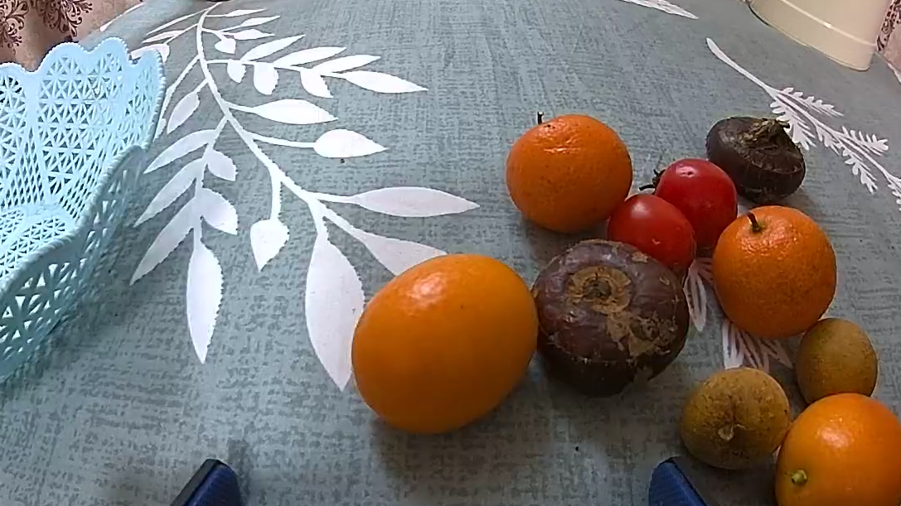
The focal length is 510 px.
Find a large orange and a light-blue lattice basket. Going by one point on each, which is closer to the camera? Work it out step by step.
Large orange: pixel (448, 339), depth: about 10.1 cm
Light-blue lattice basket: pixel (11, 253), depth: about 15.5 cm
Depths: 10.1 < 15.5
Closer to the camera: large orange
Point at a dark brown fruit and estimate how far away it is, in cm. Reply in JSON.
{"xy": [613, 313], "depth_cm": 11.5}
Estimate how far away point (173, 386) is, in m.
0.127
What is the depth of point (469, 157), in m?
0.183
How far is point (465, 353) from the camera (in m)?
0.103
